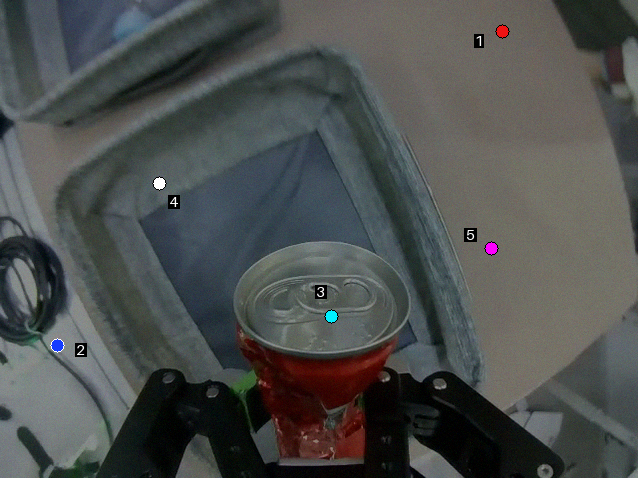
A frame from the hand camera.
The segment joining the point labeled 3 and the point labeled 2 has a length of 46.5 centimetres.
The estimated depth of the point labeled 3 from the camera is 10.8 centimetres.
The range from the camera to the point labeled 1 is 29.3 centimetres.
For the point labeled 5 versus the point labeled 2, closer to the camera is the point labeled 5.
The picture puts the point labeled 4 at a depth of 26.2 centimetres.
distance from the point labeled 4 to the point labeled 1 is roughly 35.9 centimetres
